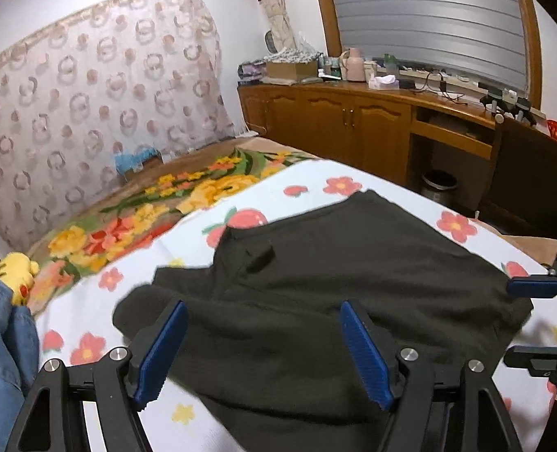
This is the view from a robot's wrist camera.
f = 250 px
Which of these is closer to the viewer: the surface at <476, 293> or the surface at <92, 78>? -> the surface at <476, 293>
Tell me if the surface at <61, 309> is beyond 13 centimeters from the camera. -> yes
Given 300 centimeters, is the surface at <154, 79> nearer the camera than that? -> yes
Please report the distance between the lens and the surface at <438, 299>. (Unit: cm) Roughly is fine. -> ~17 centimeters
